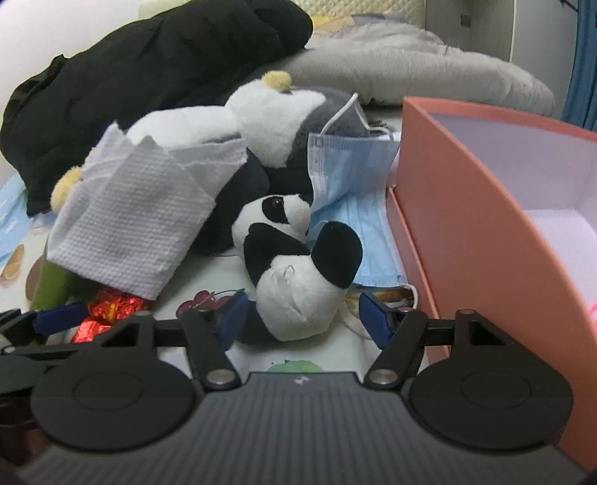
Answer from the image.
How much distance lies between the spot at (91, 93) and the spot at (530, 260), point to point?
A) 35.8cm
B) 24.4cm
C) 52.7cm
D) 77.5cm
C
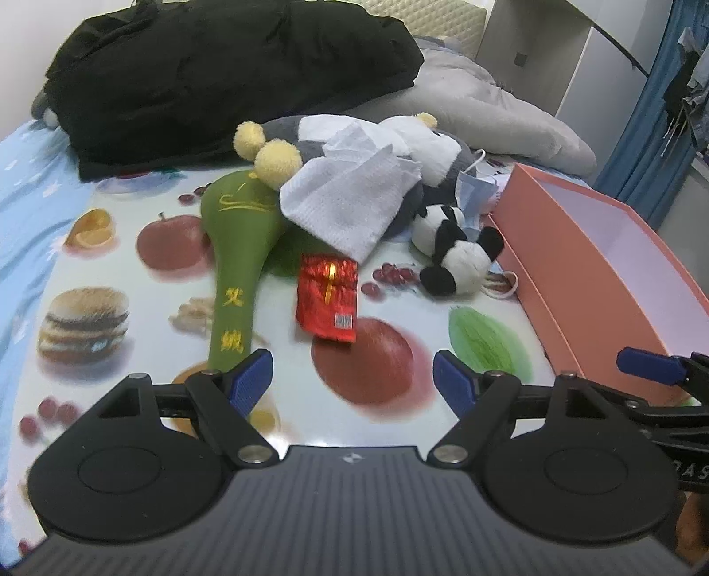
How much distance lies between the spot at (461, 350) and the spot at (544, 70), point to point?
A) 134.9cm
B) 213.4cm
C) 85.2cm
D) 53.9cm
B
